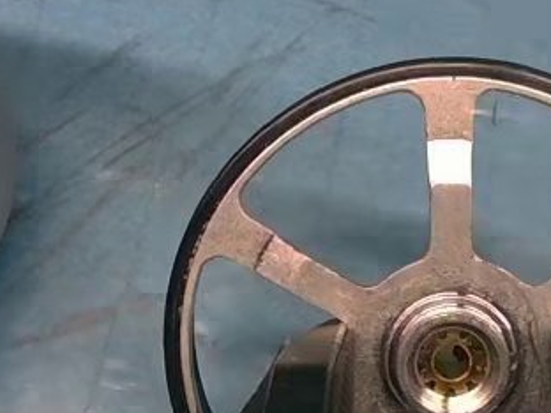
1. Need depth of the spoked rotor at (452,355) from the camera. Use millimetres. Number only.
95
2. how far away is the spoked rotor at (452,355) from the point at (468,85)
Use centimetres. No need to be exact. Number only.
4
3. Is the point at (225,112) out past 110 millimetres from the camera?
yes
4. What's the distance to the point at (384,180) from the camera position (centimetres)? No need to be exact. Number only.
17
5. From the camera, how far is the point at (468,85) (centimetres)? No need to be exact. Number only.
10
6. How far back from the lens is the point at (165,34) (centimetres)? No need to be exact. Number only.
19
